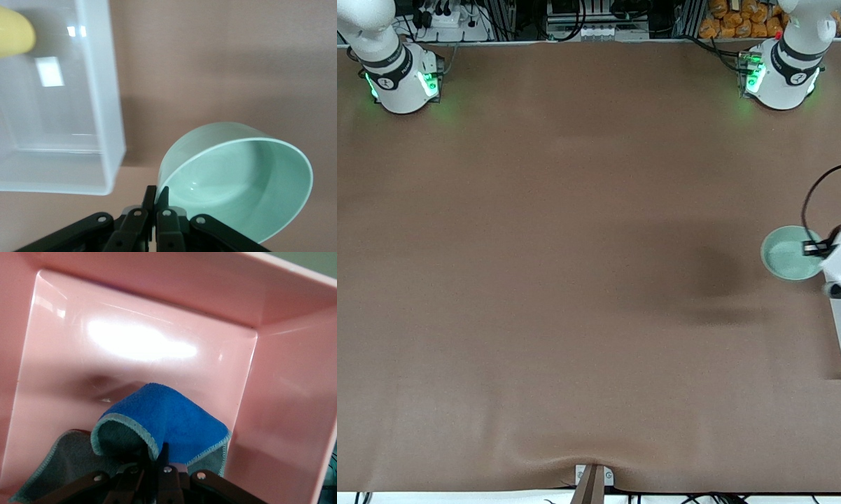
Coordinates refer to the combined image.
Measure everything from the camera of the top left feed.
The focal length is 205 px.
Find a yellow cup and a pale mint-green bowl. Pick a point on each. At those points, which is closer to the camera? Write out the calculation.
Yellow cup: at (13, 32), depth ~ 26.6 cm
Pale mint-green bowl: at (247, 175), depth ~ 19.2 cm
Comparison: 19.2 < 26.6
Answer: pale mint-green bowl
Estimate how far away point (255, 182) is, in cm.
19.0
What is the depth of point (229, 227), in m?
0.104
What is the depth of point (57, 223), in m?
0.456
